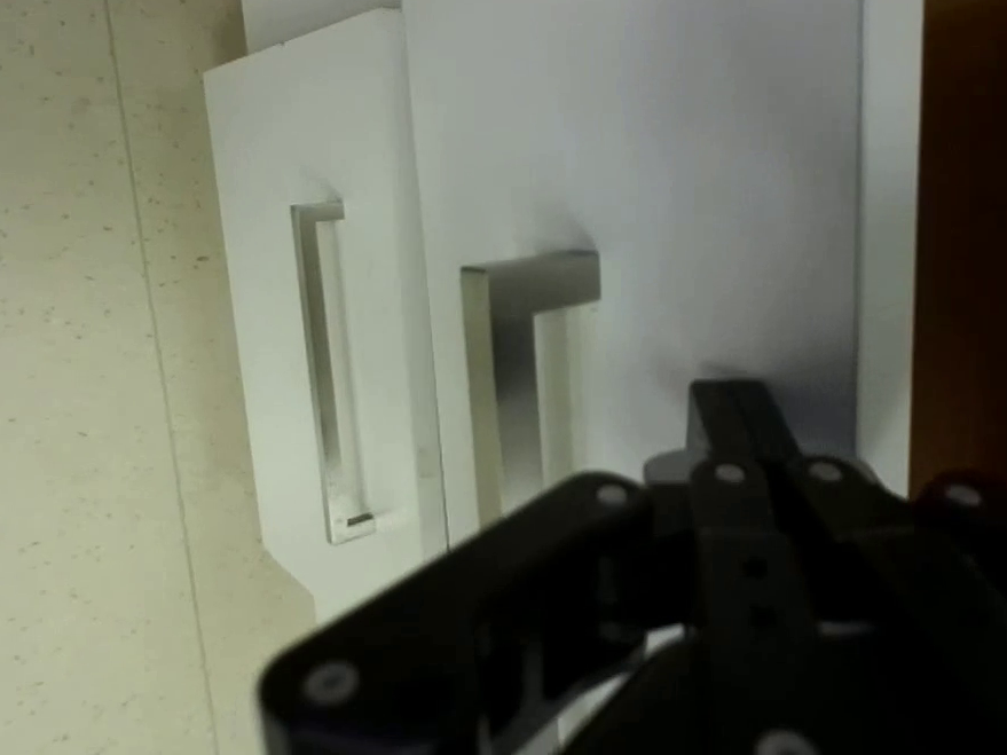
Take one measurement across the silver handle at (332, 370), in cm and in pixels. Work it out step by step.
Actual size ≈ 24.8 cm
Endpoints: (316, 204), (350, 538)
Apparent size = √((350 - 316)² + (538 - 204)²) = 336 px
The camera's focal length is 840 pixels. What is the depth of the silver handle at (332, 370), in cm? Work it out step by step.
Distance = focal length × actual size / apparent size = 840 × 24.8 / 336 = 62.0 cm
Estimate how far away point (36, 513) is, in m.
0.829
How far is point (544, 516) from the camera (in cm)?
11.5
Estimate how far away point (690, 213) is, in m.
0.183
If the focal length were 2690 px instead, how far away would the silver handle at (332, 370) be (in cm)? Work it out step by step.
Distance = focal length × actual size / apparent size = 2690 × 24.8 / 336 = 198.5 cm
